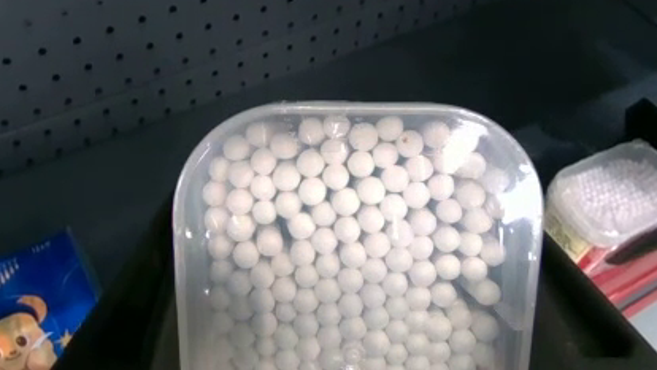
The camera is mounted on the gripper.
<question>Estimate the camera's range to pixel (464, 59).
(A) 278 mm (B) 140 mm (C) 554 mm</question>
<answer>(C) 554 mm</answer>
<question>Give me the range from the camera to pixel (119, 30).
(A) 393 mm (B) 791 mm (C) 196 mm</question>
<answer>(A) 393 mm</answer>
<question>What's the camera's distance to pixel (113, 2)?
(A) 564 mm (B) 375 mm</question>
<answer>(B) 375 mm</answer>
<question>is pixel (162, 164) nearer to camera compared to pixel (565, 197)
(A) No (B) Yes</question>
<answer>(A) No</answer>
